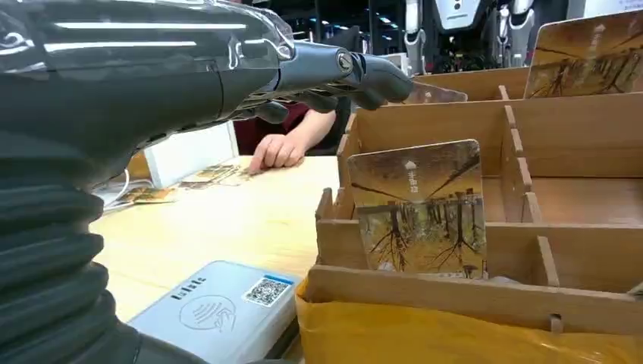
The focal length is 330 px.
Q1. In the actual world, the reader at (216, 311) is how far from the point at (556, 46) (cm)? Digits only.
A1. 22.9

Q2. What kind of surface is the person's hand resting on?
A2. A light wooden tabletop

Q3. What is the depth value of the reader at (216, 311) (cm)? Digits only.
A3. 18.2

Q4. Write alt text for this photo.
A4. A dark robotic hand reaches over a table beside a divided wooden box holding picture cards, with a person's hand in the background.

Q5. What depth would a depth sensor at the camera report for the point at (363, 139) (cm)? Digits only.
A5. 23.7

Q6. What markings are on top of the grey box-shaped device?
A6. It has a QR code on a white label and a hand symbol with curved lines inside a circle.

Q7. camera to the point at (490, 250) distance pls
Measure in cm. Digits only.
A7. 13.9

